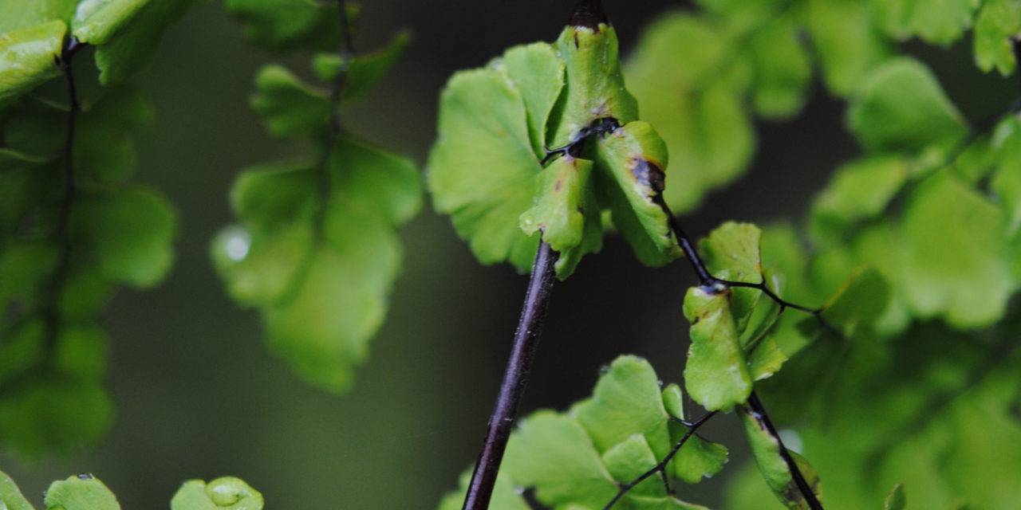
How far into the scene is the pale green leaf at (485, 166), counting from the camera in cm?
10.8 centimeters
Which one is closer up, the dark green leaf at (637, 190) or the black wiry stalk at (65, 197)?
The dark green leaf
